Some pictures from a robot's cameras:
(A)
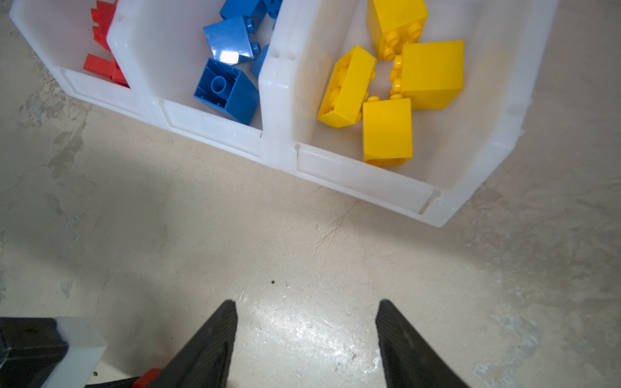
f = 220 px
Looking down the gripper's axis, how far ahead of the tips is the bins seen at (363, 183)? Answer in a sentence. The forward offset of the bins seen at (363, 183) from the gripper's fingertips along the tool axis is 7.4 cm.
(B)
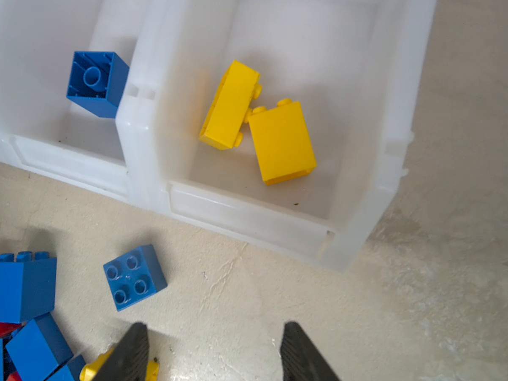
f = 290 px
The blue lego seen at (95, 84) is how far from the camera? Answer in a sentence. Seen from the camera, the blue lego seen at (95, 84) lies at a depth of 19.4 cm.
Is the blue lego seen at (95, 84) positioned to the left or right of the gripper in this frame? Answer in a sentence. To line up with the blue lego seen at (95, 84), the gripper must shift left.
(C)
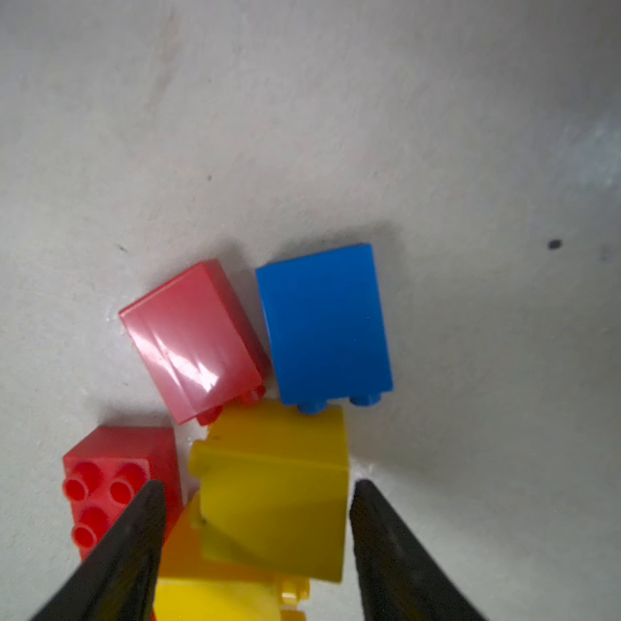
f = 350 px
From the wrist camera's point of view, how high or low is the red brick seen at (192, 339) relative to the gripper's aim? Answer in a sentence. Aligning the fingers with the red brick seen at (192, 339), as seen in the wrist camera, takes a vertical move of 3.0 cm up.
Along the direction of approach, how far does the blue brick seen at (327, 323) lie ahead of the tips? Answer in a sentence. In the pointing direction, the distance still to close between the jaws and the blue brick seen at (327, 323) is 2.6 cm.
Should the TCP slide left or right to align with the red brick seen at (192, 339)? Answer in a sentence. The red brick seen at (192, 339) lies to the gripper's left.
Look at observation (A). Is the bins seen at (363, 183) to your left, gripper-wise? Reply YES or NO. NO
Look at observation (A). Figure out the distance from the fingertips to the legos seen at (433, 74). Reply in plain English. Straight-line range from the fingertips to the legos seen at (433, 74): 16.3 cm.
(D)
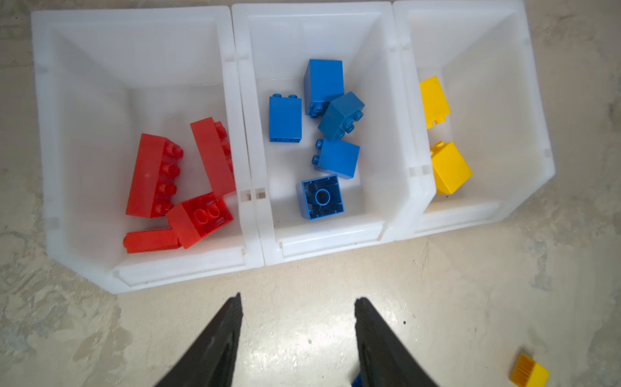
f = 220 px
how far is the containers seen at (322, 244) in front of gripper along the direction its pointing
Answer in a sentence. The forward distance from the fingertips along the tool axis to the containers seen at (322, 244) is 8.3 cm.
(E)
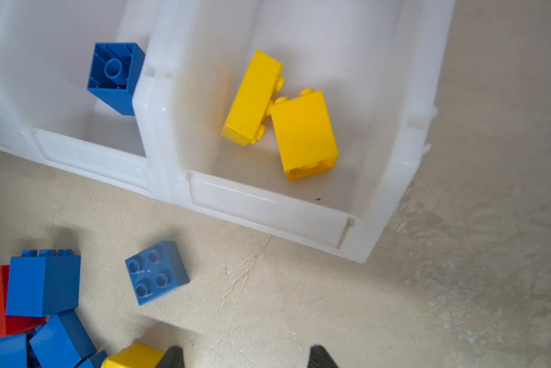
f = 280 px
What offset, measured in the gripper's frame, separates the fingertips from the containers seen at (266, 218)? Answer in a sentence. The end effector reaches the containers seen at (266, 218) with its fingertips after moving 1.3 cm to the right, 1.1 cm up and 7.9 cm forward.
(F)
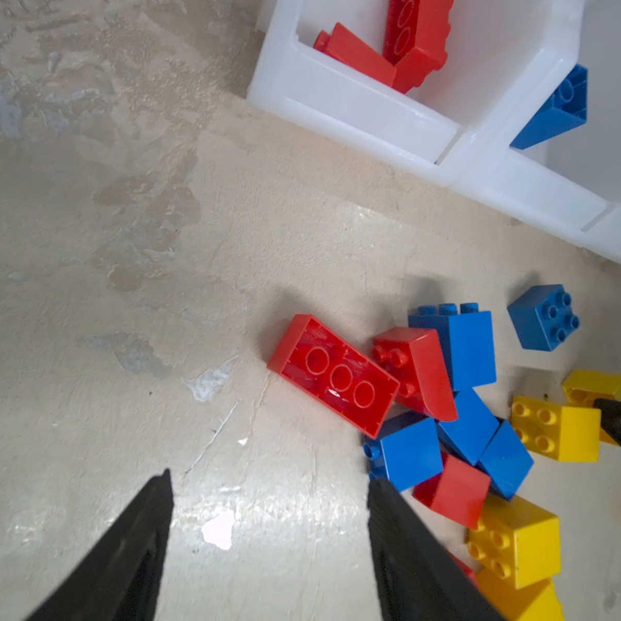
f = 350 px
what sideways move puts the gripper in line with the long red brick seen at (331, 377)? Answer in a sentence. Compared with the fingertips, the long red brick seen at (331, 377) sits off to the side by 3.2 cm to the right.
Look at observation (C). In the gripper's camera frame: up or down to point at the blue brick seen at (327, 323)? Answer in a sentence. From the wrist cam's viewpoint, getting the tool on the blue brick seen at (327, 323) means going up.
